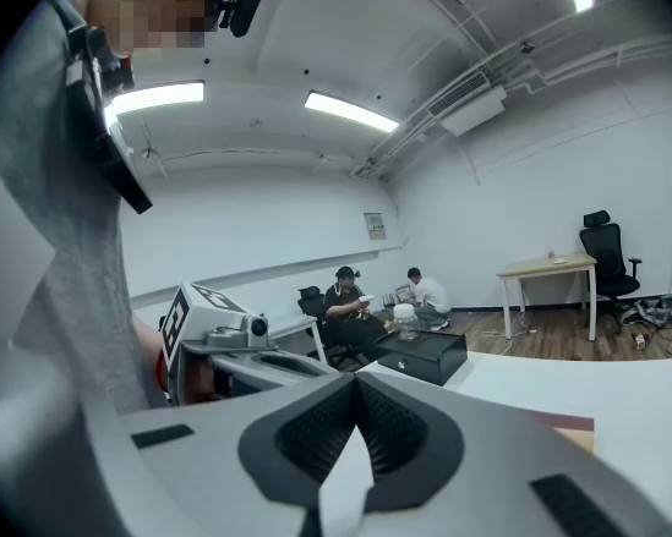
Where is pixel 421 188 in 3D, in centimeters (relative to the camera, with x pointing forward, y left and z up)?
(314.2, -158.9, 154.0)

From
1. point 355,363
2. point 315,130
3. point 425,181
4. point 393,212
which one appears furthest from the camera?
point 393,212

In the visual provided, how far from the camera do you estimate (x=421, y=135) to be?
104.09 inches

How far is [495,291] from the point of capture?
2.235 metres

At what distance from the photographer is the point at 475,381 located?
1.000ft

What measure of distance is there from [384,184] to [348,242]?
5.880 ft

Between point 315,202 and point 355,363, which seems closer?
point 355,363

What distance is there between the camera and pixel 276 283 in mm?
2573

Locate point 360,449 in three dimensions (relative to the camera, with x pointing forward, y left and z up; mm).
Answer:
(237, -34, -317)

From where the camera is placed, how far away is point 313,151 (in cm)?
258.9

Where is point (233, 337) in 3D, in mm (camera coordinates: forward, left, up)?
(151, 94, -60)

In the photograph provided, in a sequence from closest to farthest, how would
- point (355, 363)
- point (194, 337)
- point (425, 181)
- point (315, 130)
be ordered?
point (194, 337) < point (355, 363) < point (315, 130) < point (425, 181)

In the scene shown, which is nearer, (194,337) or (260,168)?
(194,337)

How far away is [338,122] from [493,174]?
2.408m

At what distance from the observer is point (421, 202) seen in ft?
10.517

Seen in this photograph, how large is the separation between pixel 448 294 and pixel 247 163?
401.7cm

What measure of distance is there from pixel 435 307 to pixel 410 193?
232.2cm

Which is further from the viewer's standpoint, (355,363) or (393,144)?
(393,144)

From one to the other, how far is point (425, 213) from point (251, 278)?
3.154 meters

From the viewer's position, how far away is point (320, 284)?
2845mm

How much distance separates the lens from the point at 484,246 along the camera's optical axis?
232.3cm

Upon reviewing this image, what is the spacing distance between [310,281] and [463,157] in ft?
10.403

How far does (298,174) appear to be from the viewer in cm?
293.6
